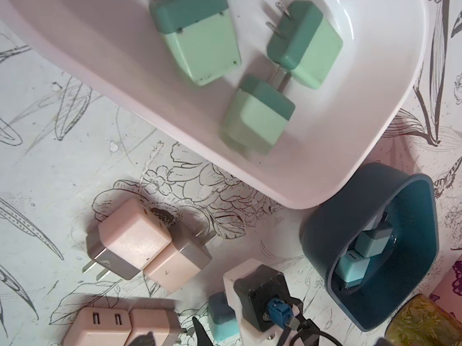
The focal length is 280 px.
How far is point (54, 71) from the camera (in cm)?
15.9
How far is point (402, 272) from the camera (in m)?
0.47
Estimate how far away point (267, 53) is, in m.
0.21
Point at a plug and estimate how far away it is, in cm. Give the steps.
Pixel: (131, 235)
Edge pixels: (100, 223), (143, 267)
Span in the image = √((143 − 100)² + (267 − 223)²) = 62 px
Physical span ≈ 4.3 cm
Depth = focal length × physical span / span in the image = 280 × 4.3 / 62 = 19.4 cm
